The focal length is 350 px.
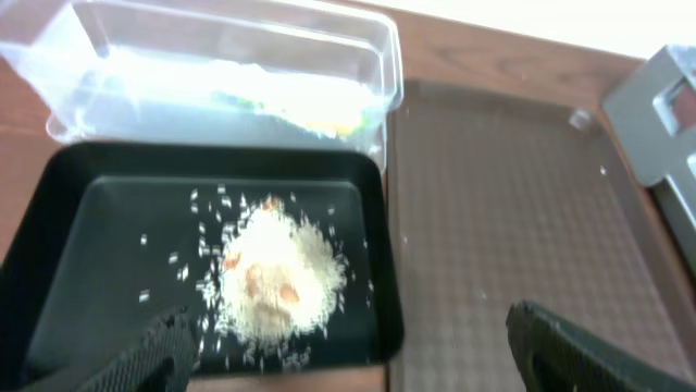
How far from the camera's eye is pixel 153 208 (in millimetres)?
310

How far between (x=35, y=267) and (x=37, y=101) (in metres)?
0.202

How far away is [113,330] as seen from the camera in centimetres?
25.6

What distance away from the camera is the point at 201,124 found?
1.048ft

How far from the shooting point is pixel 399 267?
32.2 cm

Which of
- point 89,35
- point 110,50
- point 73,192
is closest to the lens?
point 73,192

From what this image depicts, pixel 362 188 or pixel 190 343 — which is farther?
pixel 362 188

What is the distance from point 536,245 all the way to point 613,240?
9.9 centimetres

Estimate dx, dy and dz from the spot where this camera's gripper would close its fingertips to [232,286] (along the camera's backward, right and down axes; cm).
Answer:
(-18.9, -9.5, 3.9)

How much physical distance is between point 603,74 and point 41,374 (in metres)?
0.756

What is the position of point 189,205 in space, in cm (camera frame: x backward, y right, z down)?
(-31.7, -14.5, 0.8)

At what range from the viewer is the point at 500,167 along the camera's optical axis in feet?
1.344

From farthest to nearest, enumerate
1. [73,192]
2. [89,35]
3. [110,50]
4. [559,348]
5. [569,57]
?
[569,57], [110,50], [89,35], [73,192], [559,348]

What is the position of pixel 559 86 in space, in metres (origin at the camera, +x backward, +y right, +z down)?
(-0.518, 0.308, -0.163)

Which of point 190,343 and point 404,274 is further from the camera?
point 404,274

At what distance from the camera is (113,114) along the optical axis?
1.022 feet

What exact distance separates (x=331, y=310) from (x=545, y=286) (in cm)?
20.9

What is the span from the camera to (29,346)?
9.51 inches

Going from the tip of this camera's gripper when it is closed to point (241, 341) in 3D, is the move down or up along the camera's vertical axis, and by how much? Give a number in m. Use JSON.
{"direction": "down", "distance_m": 0.076}

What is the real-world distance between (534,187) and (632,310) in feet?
0.494

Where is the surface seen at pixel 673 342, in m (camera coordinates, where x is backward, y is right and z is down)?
(-0.331, 0.305, 0.137)

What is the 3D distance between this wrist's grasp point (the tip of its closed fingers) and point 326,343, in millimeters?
200

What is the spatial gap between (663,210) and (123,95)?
1.897ft

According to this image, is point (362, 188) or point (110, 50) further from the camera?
point (110, 50)

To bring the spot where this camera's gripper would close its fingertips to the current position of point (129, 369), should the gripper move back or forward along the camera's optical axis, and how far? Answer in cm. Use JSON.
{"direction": "back", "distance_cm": 2.8}

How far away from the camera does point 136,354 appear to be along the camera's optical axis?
0.227 feet

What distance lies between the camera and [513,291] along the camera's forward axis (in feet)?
1.079
